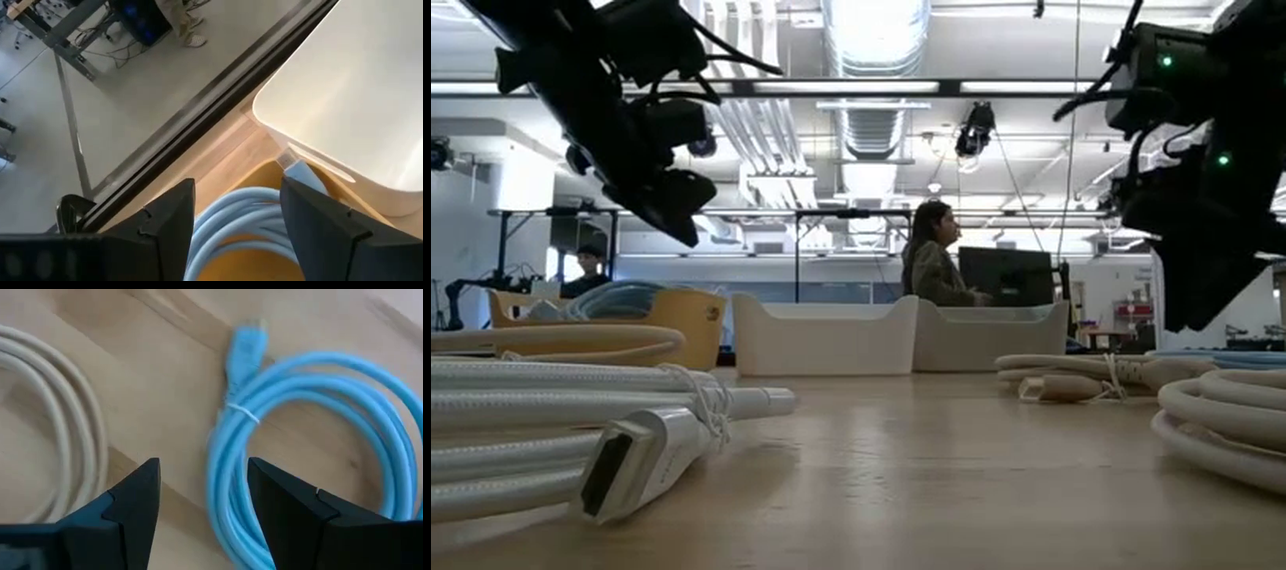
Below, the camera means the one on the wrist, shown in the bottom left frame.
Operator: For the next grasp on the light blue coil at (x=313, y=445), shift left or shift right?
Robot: Right
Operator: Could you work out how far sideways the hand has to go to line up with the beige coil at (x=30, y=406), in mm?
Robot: 102 mm to the left
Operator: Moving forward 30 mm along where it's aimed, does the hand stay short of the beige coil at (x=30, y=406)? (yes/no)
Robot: Yes
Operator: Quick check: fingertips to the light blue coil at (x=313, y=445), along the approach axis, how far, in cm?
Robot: 4.4 cm
